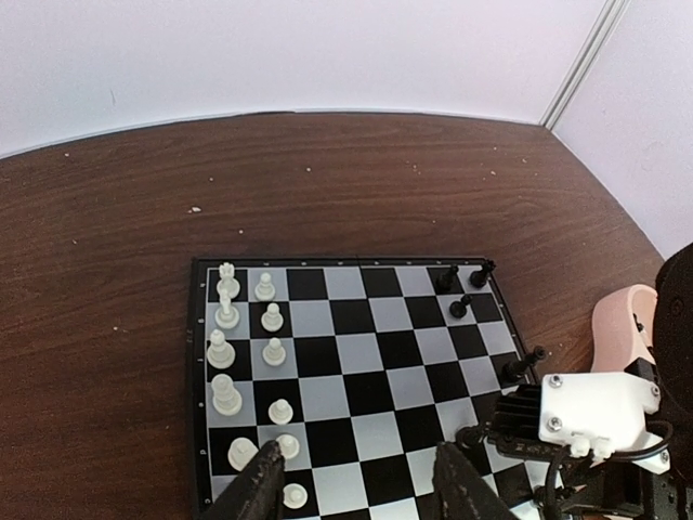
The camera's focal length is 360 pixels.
Work out how far pixel (310, 107) is from the camera's viewpoint. Round it. Answer in a sentence.

The distance between the lens and pixel (310, 107) is 52 centimetres.

Find the depth of pixel (396, 75). Round it. Answer in a sentence.

Pixel (396, 75) is at a depth of 53 centimetres.

For this image, is pixel (246, 33) less than 18 centimetres away from the camera? Reply YES or NO.

NO

closest to cam between pixel (631, 426) and pixel (211, 121)? Answer in a sentence.

Between pixel (631, 426) and pixel (211, 121), the lens is nearest to pixel (631, 426).

